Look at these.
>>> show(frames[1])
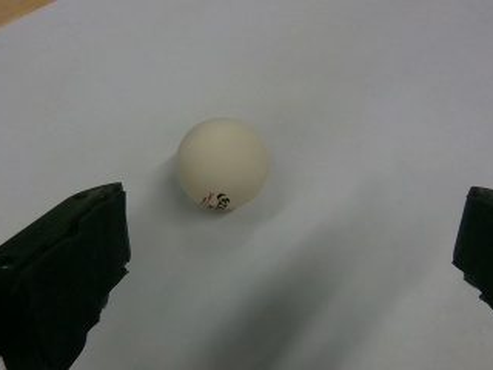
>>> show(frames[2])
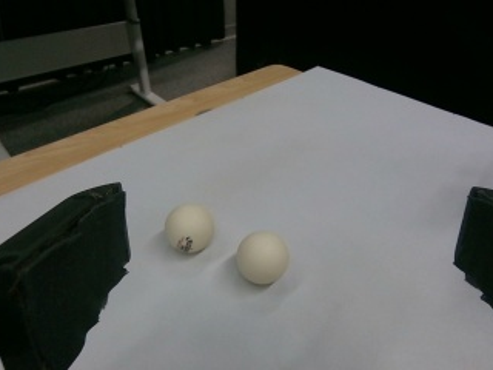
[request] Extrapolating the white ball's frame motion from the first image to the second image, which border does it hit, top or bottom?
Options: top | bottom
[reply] bottom
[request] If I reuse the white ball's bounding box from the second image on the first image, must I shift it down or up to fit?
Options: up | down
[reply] up
